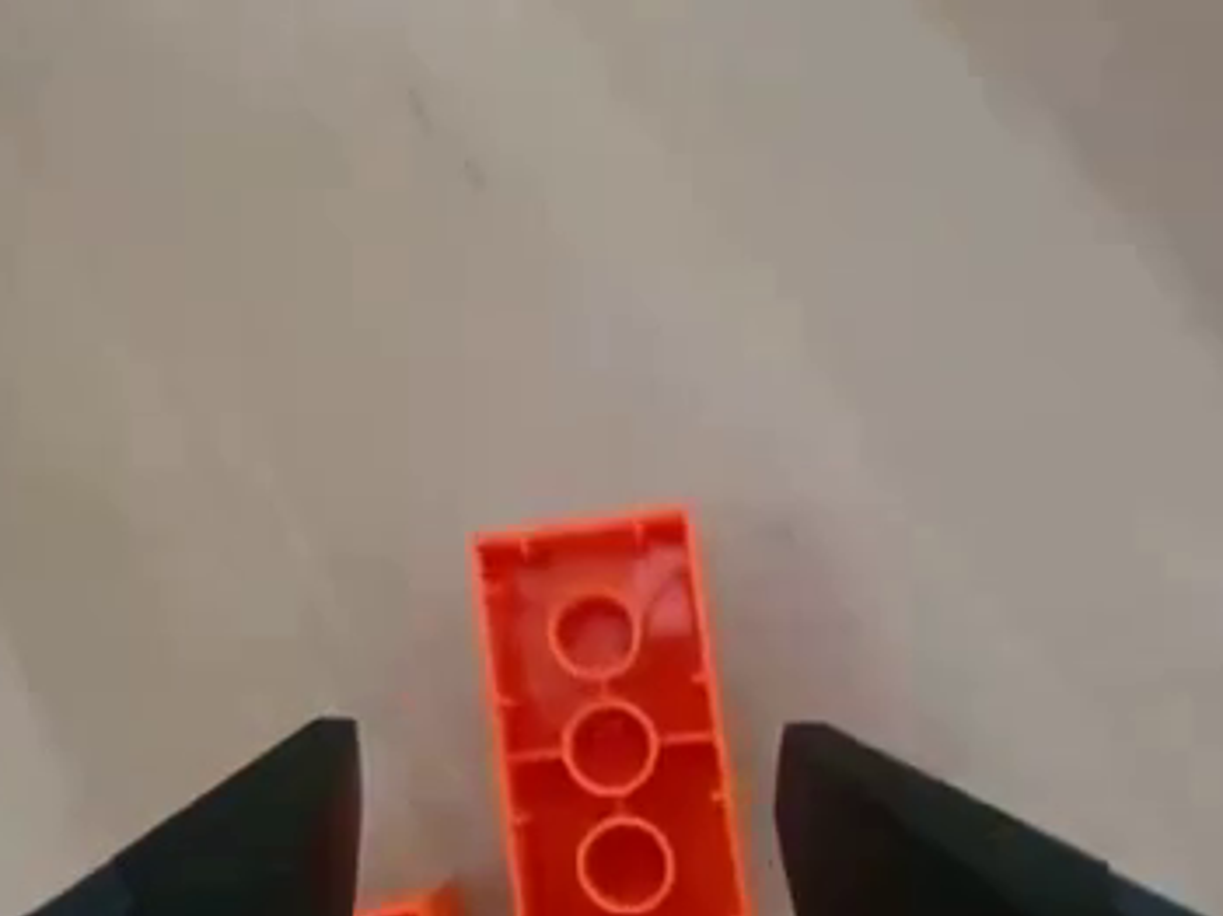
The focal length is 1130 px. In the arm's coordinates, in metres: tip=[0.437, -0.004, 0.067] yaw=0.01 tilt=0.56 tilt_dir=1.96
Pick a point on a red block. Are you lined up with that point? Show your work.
Red block: at (623, 851)
Where the gripper would land: (613, 776)
Error right in the picture: about 0.001 m
Error up in the picture: about -0.010 m
Picture right, in the arm's axes = (cos(yaw), sin(yaw)) = (cos(0.01), sin(0.01)) = (1.000, 0.010)
Picture up, in the arm's axes = (-sin(yaw), cos(yaw)) = (-0.010, 1.000)
Move = error right * picture right + error up * picture up = 0.001 * (1.000, 0.010) + (-0.010) * (-0.010, 1.000) = (0.001, -0.010) m
Goal = tip + move = (0.437, -0.004) + (0.001, -0.010) = (0.438, -0.014) m
Distance to move = sqrt(0.001^2 + (-0.010)^2) = 0.010 m
Lined up (within 0.02 m)? 0.010 < 0.02, so yes
